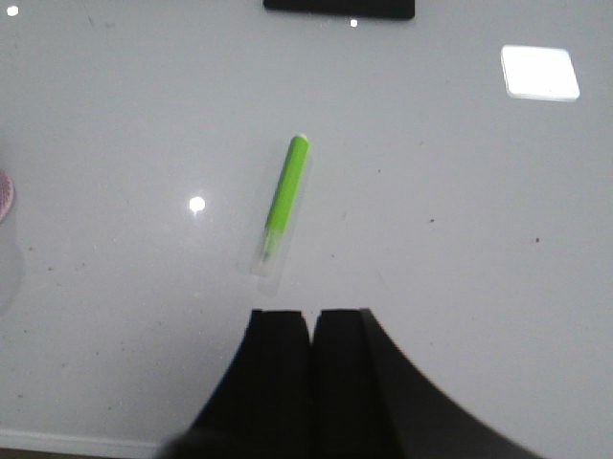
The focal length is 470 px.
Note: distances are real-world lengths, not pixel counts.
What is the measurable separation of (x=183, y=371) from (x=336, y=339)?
240 millimetres

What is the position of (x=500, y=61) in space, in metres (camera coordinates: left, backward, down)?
(-0.196, -0.474, -0.156)

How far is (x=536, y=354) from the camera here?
321mm

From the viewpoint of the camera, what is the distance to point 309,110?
1.423ft

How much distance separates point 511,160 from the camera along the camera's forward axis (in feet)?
1.34

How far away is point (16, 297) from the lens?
0.34m

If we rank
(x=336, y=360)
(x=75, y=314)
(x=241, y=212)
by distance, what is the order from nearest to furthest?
(x=336, y=360) < (x=75, y=314) < (x=241, y=212)

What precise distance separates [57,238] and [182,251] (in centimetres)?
9.6

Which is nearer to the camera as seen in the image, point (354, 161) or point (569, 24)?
point (354, 161)

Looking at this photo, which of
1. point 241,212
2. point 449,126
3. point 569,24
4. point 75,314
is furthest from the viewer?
point 569,24

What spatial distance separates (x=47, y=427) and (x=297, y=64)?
1.191 feet

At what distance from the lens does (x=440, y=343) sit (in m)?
0.32

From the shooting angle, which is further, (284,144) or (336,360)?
(284,144)

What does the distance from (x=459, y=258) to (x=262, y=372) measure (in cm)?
29.8

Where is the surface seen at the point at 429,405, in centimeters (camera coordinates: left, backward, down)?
(-2.1, -7.8, 3.1)

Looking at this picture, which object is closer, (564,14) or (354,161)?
(354,161)

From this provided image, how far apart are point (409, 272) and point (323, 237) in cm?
7.0

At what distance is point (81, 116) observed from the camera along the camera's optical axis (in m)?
0.42

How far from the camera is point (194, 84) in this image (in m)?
0.45

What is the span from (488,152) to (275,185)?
0.617 feet

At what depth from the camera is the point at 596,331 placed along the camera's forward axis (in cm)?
33.0

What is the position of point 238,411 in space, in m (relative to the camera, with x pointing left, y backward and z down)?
(0.011, -0.077, 0.032)

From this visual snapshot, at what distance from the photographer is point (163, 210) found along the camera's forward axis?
375 millimetres
